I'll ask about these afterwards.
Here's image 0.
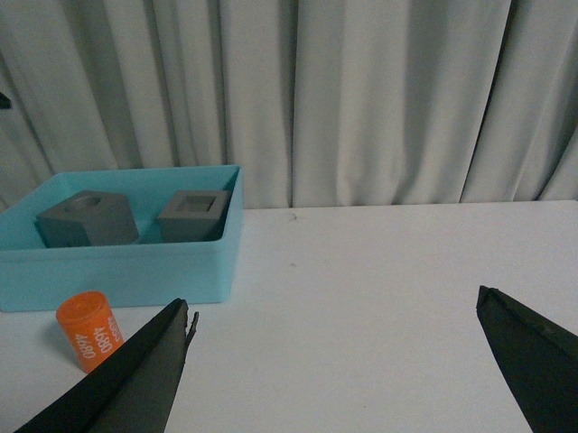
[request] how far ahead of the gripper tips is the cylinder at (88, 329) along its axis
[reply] 17.5cm.
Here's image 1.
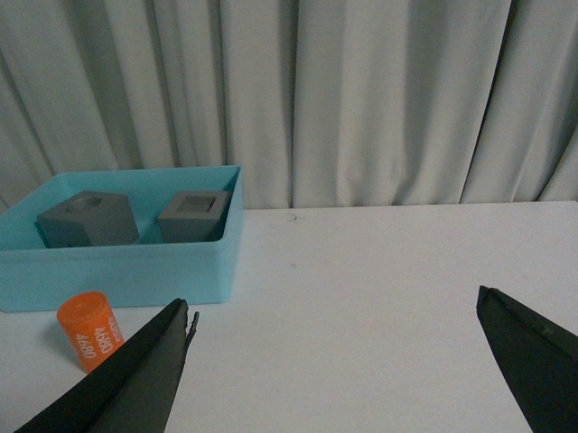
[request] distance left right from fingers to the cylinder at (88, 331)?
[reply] Left 20.7cm.
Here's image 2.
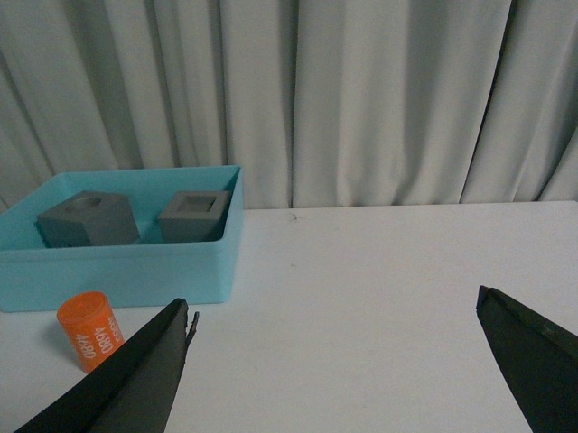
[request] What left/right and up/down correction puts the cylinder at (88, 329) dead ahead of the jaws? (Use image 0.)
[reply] Left 20.7cm / down 20.0cm.
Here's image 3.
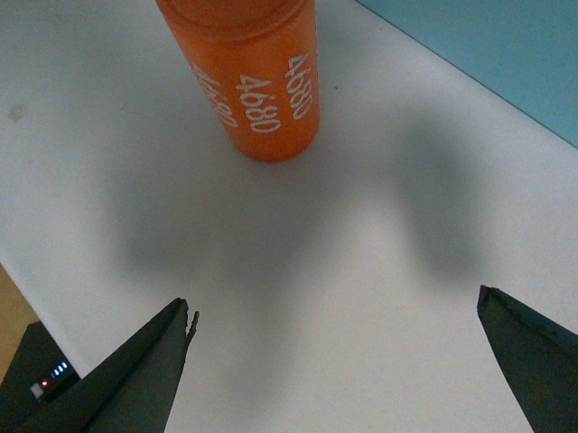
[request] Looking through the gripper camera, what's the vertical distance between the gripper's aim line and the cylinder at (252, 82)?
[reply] Up 5.1cm.
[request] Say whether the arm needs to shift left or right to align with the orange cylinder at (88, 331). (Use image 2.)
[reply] Left.
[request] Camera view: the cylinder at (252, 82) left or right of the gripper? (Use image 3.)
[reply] Left.
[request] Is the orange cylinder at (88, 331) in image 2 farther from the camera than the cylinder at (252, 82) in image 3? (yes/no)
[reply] Yes.
